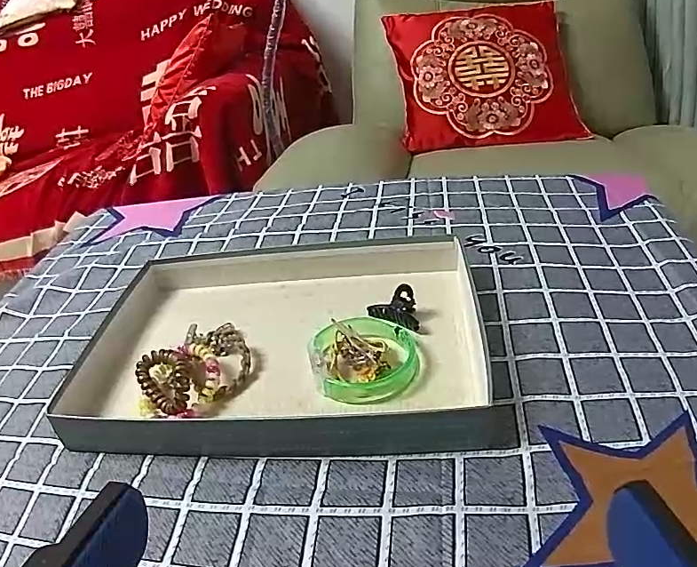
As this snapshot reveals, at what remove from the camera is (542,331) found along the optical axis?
388mm

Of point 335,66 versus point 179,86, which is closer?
point 179,86

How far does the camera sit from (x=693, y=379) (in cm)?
32.3

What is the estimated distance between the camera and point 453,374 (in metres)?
0.358

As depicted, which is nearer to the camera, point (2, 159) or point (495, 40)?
point (495, 40)

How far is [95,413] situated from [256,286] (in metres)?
0.187

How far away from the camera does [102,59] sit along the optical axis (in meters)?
1.585

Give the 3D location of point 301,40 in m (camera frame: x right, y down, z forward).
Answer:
(-0.153, -0.765, 1.597)

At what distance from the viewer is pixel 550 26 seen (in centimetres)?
112.3

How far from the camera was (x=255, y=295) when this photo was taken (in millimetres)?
476

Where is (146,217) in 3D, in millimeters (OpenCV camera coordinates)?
(-271, -92, 696)

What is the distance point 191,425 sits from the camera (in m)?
0.304

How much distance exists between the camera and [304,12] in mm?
1682

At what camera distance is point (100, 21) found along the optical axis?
1.550 m

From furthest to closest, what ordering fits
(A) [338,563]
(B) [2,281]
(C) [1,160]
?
(C) [1,160] > (B) [2,281] > (A) [338,563]

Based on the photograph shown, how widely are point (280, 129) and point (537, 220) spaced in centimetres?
70.7

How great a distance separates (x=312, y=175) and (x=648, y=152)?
0.653 m

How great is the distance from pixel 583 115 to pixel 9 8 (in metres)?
1.910

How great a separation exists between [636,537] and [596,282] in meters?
0.394

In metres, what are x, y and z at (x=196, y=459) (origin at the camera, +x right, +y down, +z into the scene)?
(-0.096, 0.109, 0.320)

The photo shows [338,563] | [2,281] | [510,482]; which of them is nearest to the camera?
[338,563]

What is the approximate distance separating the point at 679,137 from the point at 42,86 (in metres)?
1.917
